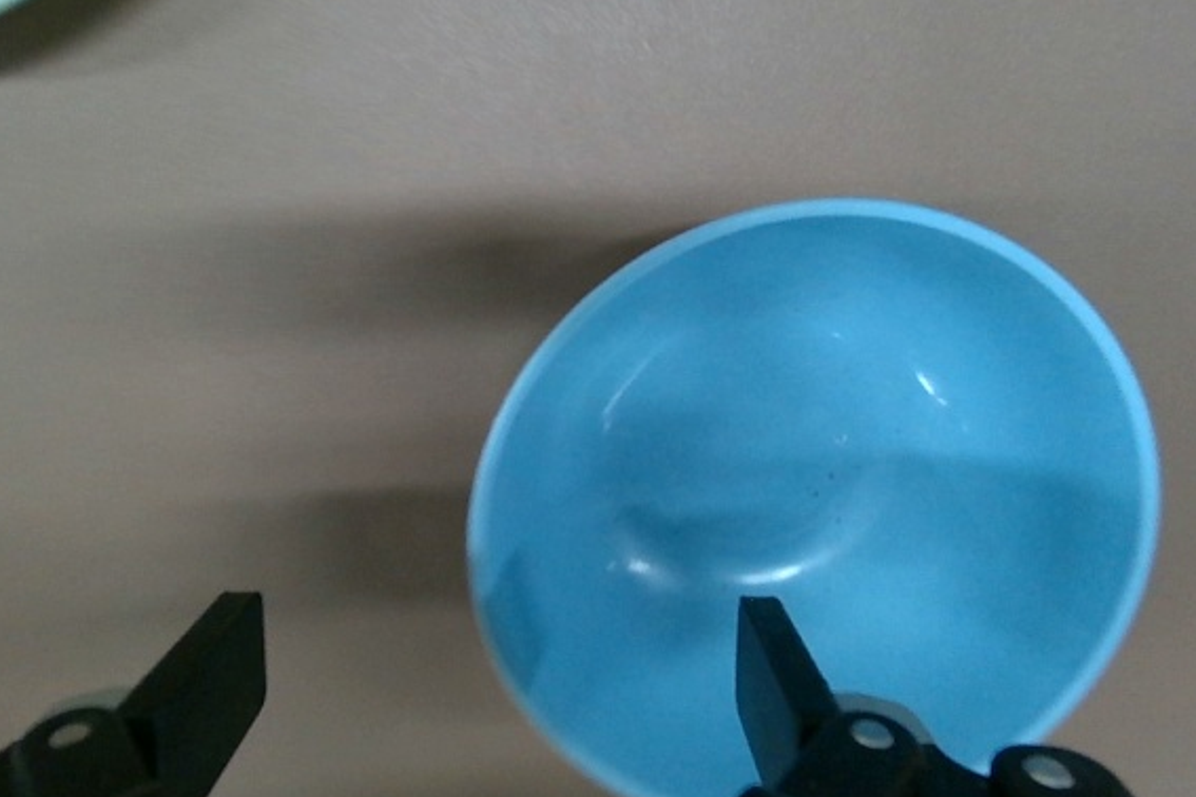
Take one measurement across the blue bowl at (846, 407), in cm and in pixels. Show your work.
True size ≈ 13.5 cm
Edges: (469, 538), (1154, 453)
Apparent size = √((1154 - 469)² + (538 - 453)²) = 690 px
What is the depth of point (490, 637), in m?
0.162
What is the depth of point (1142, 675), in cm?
23.2
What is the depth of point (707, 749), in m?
0.188
